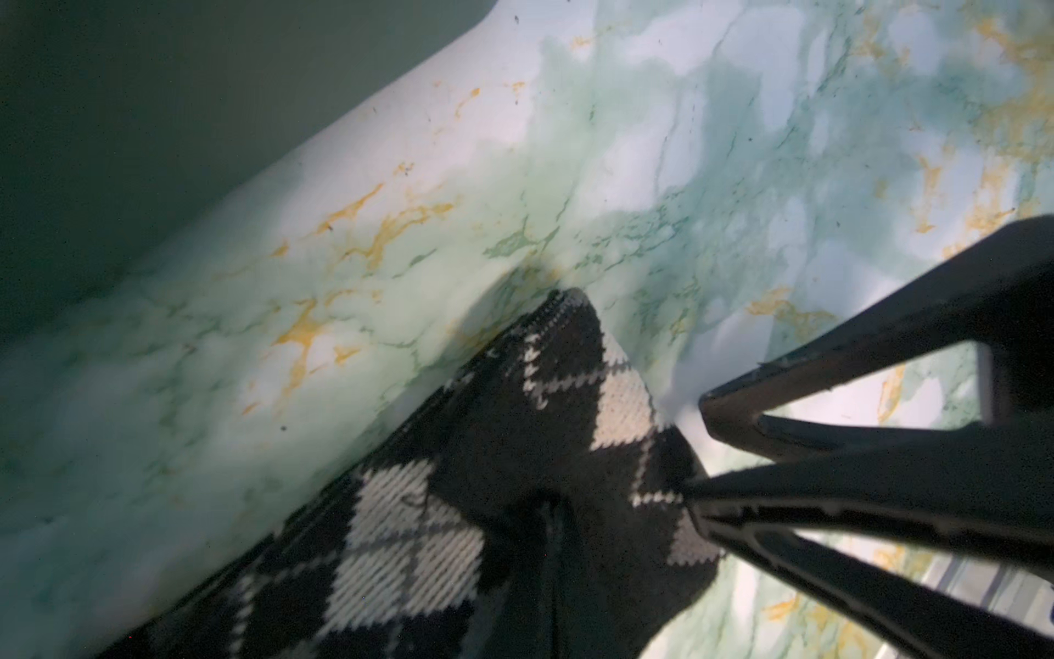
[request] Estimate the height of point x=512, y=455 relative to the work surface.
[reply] 2.2 cm
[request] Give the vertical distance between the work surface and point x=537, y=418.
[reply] 2.3 cm
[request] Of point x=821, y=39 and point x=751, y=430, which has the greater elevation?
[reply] Point x=751, y=430
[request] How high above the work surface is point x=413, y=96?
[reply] 0.0 cm
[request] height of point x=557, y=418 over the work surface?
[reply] 2.3 cm
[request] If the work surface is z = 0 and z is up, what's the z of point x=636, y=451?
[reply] 2.0 cm
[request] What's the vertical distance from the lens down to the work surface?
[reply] 10.2 cm
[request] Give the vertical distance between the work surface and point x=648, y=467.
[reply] 1.9 cm
